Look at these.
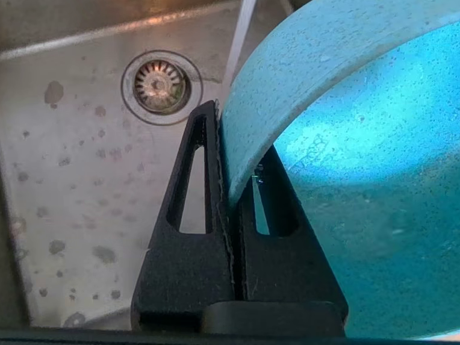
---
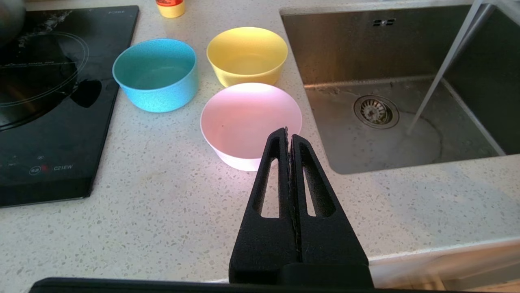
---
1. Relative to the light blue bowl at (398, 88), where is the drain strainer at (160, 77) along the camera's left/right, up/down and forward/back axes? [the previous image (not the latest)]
11.2 centimeters to the left / 6.9 centimeters up / 45.8 centimeters forward
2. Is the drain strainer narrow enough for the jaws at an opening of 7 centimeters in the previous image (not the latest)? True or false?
False
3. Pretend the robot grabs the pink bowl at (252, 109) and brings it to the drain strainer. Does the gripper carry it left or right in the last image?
Right
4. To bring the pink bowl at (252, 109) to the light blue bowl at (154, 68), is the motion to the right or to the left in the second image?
Left
